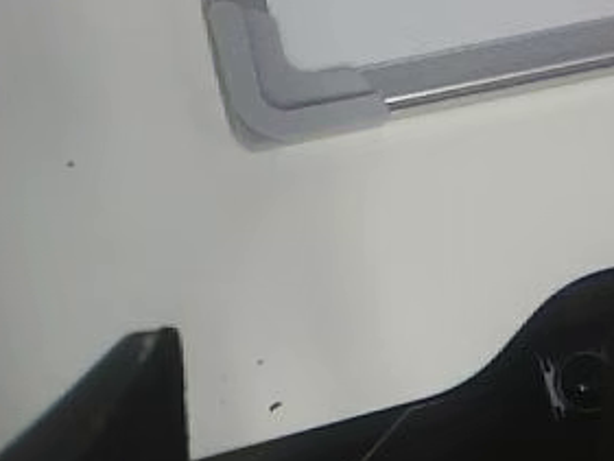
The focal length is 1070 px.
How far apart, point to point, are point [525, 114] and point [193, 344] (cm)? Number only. 12.9
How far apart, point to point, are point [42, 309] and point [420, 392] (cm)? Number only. 11.8
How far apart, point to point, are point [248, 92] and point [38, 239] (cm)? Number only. 7.7
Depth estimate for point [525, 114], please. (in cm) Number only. 34.8
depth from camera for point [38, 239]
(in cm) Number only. 33.2
